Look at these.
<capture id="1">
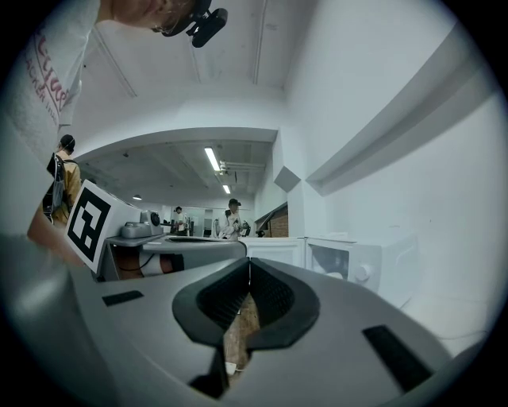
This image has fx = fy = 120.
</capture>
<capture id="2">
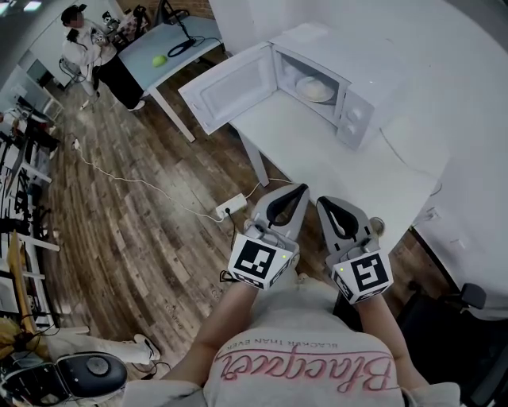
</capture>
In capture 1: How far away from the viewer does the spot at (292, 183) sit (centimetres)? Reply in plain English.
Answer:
It's roughly 117.2 cm from the lens.
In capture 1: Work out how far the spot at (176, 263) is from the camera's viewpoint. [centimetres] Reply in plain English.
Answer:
I'd estimate 9.0 cm.
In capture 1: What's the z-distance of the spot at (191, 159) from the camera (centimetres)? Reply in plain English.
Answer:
377.1 cm from the camera.
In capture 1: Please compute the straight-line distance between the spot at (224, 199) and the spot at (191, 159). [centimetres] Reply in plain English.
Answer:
That's roughly 224.1 cm.
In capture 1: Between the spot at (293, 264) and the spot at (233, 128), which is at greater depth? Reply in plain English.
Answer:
It would be the spot at (233, 128).
